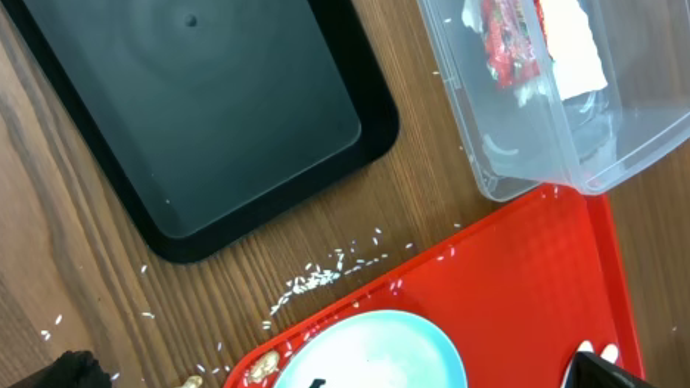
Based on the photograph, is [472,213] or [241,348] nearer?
[241,348]

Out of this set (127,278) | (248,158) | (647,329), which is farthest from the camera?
(647,329)

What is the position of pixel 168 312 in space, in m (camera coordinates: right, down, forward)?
(-0.120, 0.080, 0.320)

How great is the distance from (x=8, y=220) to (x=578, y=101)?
18.49 inches

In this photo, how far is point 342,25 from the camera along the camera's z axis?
1.138 feet

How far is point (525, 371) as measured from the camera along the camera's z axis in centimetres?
46.1

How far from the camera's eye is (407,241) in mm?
397

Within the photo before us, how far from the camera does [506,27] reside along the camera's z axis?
35.1 cm

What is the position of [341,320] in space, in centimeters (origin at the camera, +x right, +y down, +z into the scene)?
(-0.3, 9.8, 36.6)

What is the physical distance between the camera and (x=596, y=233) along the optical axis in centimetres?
48.8

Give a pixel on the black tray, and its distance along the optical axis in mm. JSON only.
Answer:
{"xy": [190, 74], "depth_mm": 317}

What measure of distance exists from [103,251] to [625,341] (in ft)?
1.703

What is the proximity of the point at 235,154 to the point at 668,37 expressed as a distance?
1.221ft

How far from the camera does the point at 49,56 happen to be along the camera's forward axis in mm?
283

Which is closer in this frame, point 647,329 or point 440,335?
point 440,335

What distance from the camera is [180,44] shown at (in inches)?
12.33

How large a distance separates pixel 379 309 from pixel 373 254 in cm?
4.5

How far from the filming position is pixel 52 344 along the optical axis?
0.292 m
